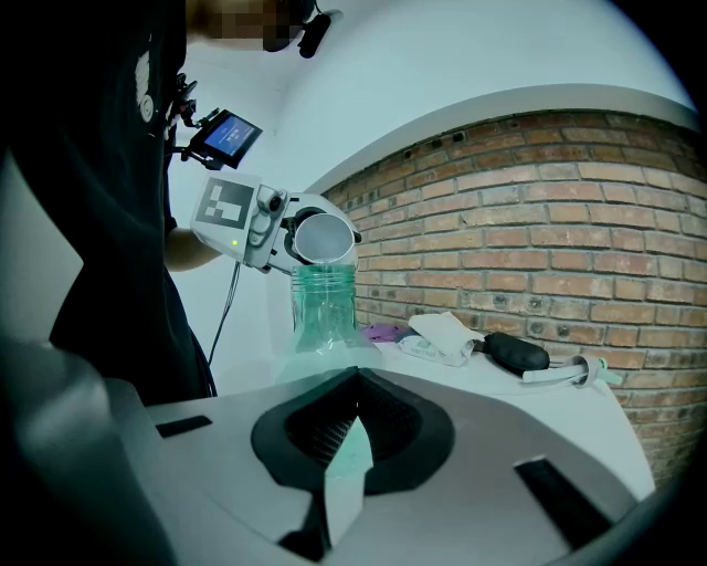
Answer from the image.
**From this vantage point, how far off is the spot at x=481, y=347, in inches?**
Roughly 15.2 in.

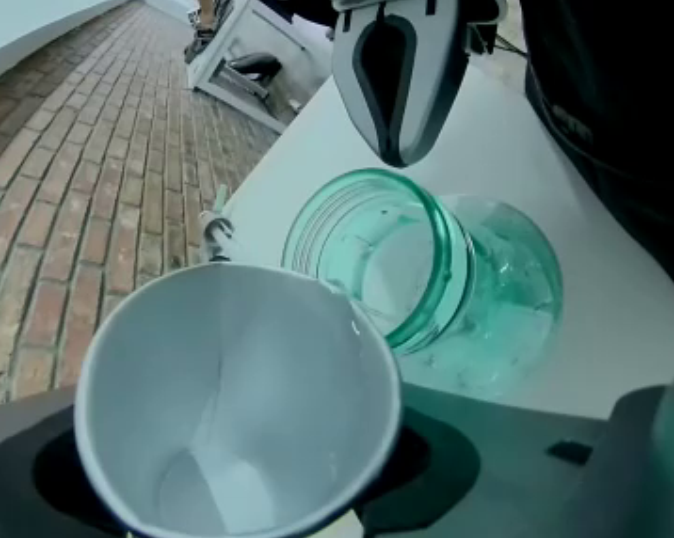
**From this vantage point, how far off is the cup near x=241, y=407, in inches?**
Roughly 4.2 in.

